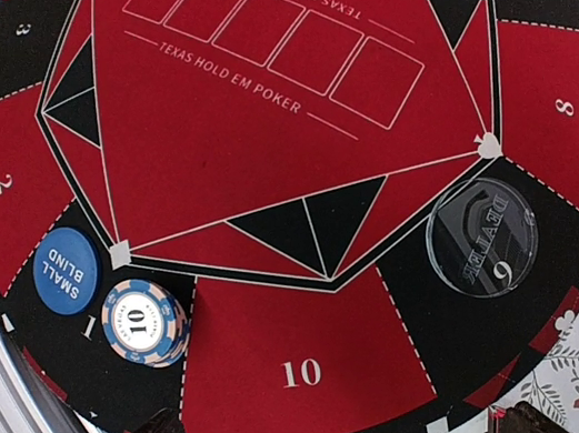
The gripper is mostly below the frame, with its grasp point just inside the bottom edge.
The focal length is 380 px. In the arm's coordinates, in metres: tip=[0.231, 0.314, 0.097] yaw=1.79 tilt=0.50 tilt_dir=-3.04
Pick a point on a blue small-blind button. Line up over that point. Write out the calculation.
Blue small-blind button: at (68, 270)
Spot straight below the gripper: (331, 356)
Gap right in the picture ≈ -0.142 m
Gap up in the picture ≈ 0.043 m
Picture right, in the arm's axes = (cos(yaw), sin(yaw)) = (cos(1.79), sin(1.79)) = (-0.217, 0.976)
Picture up, in the arm's axes = (-sin(yaw), cos(yaw)) = (-0.976, -0.217)
Move = gap right × picture right + gap up × picture up = -0.142 × (-0.217, 0.976) + 0.043 × (-0.976, -0.217) = (-0.011, -0.148) m
Target = tip + move = (0.231, 0.314) + (-0.011, -0.148) = (0.220, 0.166) m
Length of the move = √((-0.011)² + (-0.148)²) = 0.148 m
Lined up before the move (within 0.02 m)? 0.148 ≥ 0.02, so no
